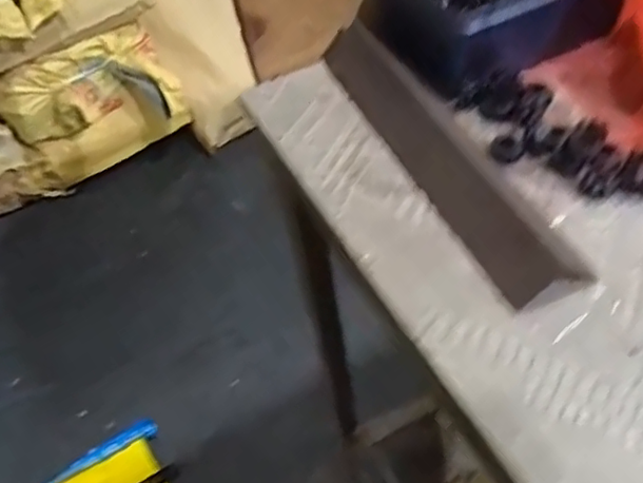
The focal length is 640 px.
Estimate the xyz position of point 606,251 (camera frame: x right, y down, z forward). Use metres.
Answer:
(0.152, 0.005, 0.343)

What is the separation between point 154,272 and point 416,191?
1276mm

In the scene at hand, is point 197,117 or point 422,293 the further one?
point 197,117

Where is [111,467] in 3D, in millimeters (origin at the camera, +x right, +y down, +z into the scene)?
(-372, 400, 1137)

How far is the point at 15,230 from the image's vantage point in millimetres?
1625

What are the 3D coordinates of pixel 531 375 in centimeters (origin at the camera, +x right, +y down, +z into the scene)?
(10.0, 6.4, 30.5)

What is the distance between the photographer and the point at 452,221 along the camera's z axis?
0.37 meters

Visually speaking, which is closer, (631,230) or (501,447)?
(501,447)

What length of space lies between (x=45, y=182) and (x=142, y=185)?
23.9cm

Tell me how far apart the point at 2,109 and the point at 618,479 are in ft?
5.05

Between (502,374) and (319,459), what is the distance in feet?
2.90

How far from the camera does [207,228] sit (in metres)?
1.58

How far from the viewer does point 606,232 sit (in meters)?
0.35

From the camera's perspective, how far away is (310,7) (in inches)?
17.20

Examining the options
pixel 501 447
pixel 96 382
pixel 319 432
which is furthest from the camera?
pixel 96 382

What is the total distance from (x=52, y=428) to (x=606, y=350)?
1.40m

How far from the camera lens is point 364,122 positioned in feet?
1.41

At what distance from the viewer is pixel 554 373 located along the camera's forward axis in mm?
304

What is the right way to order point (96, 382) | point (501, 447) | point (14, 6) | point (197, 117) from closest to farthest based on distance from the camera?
point (501, 447)
point (14, 6)
point (96, 382)
point (197, 117)

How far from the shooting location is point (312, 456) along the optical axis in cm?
112.9

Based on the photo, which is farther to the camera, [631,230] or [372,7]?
[372,7]

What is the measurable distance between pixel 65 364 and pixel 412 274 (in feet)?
4.47

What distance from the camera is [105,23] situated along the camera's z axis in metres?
1.46
